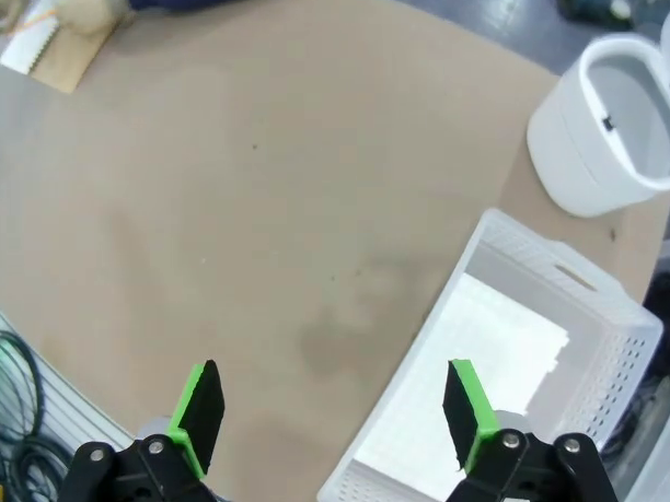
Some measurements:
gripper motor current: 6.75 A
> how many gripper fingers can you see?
there are two gripper fingers.
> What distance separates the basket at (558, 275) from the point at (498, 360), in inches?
approx. 4.0 inches
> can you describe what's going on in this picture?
a robot's two black and green gripper fingers reach in over a tan tabletop that's mostly clear. a white plastic basket sits on the right with a round white container near it, and some dark cables are coiled at the lower left.
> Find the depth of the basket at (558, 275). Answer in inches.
approx. 12.8 inches
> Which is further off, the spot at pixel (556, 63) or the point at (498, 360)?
the spot at pixel (556, 63)
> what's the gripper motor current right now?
the gripper motor current is 6.75 A.
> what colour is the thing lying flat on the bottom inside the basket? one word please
white
